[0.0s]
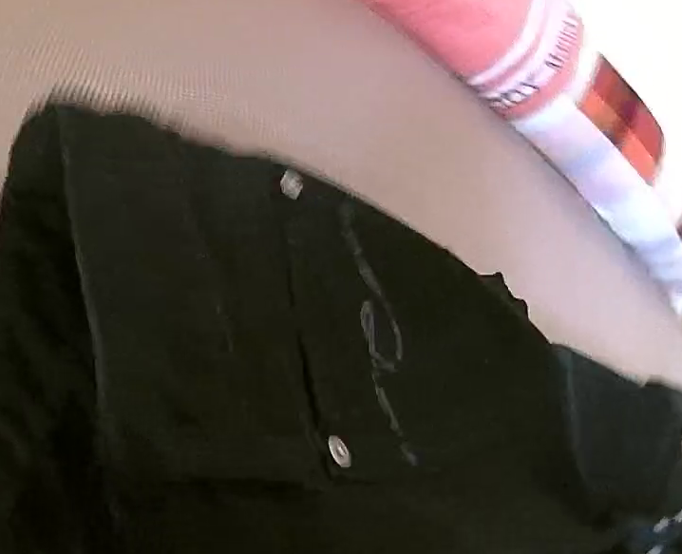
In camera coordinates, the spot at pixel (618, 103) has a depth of 64.1 cm.
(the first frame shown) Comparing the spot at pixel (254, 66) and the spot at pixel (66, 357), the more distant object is the spot at pixel (254, 66).
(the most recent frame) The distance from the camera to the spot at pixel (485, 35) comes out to 57.8 cm.
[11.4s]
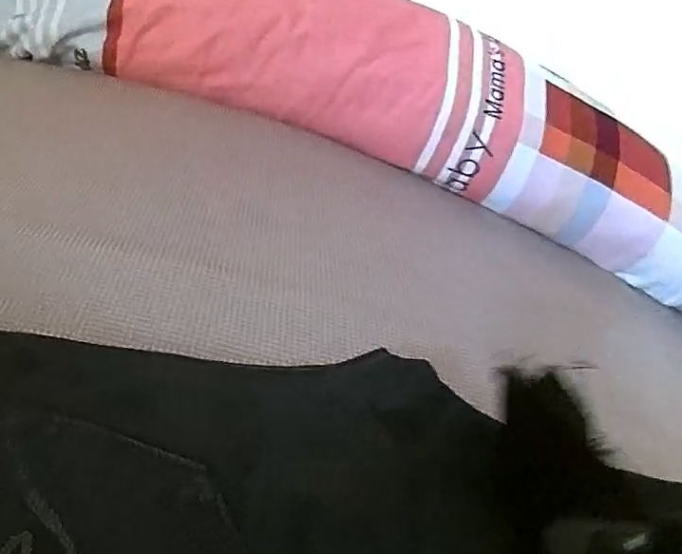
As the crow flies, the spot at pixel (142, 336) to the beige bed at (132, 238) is 7.7 cm.
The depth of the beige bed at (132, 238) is 29.9 cm.
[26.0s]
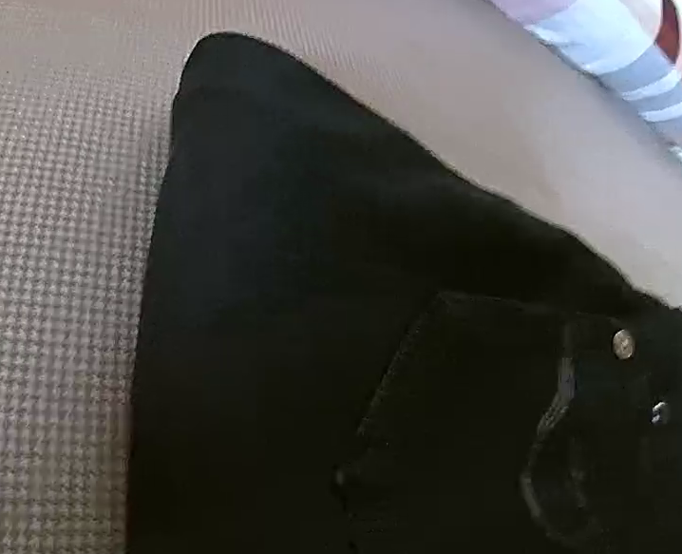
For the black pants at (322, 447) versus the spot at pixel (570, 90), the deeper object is the spot at pixel (570, 90).
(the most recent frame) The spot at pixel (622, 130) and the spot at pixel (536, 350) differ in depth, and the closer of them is the spot at pixel (536, 350).
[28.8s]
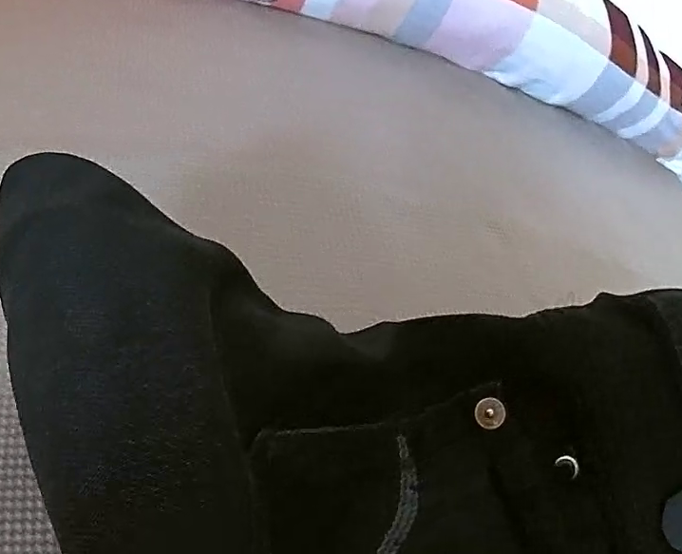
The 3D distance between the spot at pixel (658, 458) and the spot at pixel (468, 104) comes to 38.3 cm.
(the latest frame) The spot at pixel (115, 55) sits 32.3 cm from the camera.
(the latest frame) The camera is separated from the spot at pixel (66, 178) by 12.1 cm.
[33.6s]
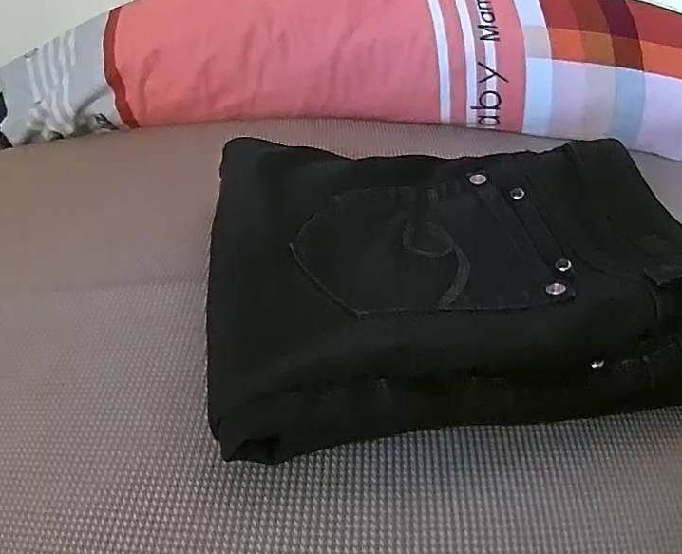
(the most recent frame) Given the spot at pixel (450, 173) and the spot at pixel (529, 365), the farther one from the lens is the spot at pixel (450, 173).
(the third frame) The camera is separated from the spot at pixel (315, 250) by 14.5 cm.
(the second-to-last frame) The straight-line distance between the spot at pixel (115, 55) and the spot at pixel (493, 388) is 29.1 cm.
